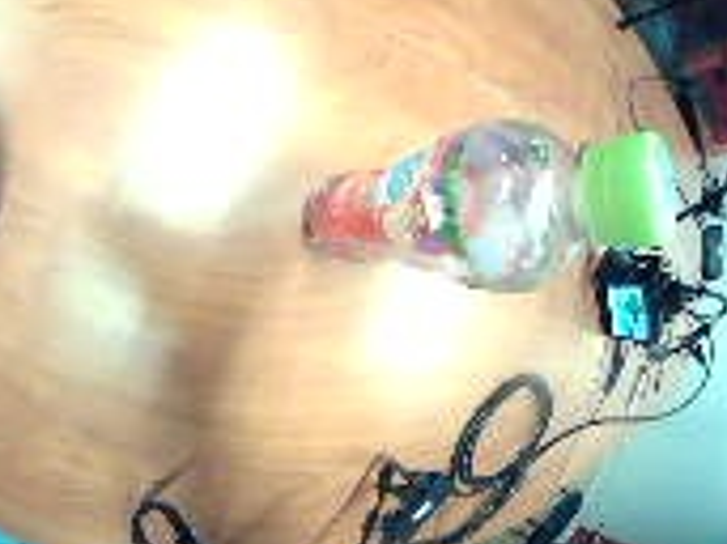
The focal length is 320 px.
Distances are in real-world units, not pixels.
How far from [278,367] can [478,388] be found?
0.23 metres

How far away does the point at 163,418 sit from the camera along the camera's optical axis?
209mm

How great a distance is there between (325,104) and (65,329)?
269mm

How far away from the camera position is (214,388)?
0.23 m

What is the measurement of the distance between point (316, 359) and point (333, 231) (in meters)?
0.12

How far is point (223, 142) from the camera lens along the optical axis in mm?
206

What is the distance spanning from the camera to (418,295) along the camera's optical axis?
0.31 meters

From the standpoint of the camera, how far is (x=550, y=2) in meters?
0.42

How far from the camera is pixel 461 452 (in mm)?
350

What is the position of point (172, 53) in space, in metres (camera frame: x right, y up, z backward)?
(-0.142, 0.159, -0.174)

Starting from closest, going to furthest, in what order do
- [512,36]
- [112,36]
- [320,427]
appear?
[112,36], [320,427], [512,36]

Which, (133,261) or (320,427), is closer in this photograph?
(133,261)

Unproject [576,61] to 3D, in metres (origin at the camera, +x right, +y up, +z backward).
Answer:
(0.413, 0.349, -0.453)

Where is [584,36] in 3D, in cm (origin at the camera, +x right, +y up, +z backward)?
(49.6, 44.5, -48.4)

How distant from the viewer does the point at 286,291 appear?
0.802ft

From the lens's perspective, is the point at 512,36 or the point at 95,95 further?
the point at 512,36

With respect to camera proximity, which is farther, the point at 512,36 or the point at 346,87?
the point at 512,36

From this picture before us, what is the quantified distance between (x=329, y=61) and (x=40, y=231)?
0.887ft

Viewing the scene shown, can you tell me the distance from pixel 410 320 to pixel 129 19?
0.35m

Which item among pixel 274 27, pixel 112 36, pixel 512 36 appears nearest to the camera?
pixel 112 36

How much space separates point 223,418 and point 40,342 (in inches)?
5.77

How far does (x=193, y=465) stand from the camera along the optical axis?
22.3cm

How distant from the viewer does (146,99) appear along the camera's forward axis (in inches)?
6.76
